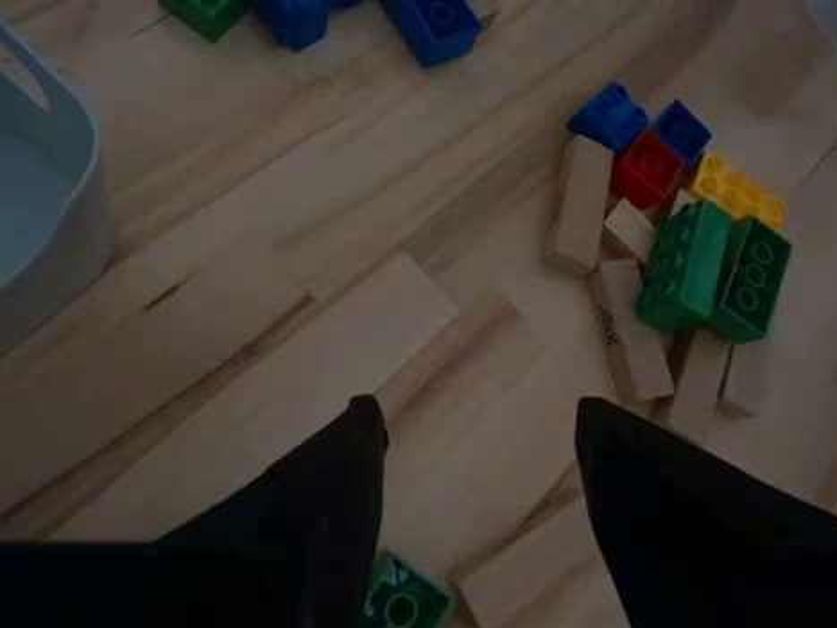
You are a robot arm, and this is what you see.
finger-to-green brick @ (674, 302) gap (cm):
20.4
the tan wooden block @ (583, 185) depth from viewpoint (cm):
31.5
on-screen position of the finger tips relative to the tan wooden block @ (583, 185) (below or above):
below
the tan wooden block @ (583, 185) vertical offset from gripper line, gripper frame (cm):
2.1 up
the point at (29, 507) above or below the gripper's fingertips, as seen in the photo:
below
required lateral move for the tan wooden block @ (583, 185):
right
